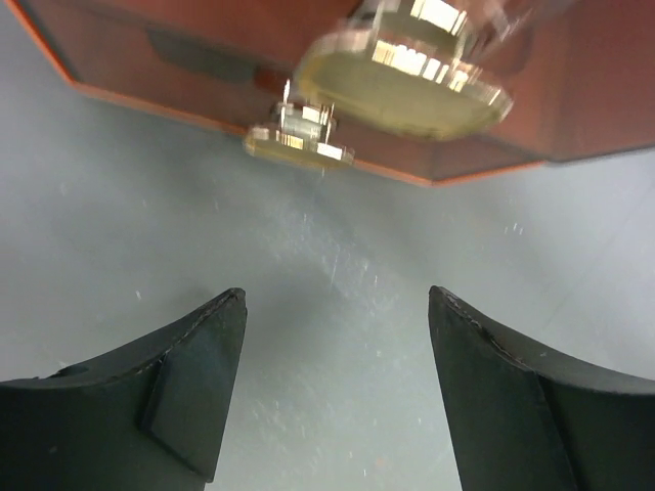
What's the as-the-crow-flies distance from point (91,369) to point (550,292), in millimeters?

around 243 mm

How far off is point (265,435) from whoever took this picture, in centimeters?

around 18 cm

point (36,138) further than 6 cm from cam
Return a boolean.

true

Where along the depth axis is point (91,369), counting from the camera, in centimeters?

around 8 cm

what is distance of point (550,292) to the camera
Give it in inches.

around 9 in

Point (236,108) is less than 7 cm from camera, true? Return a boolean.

false

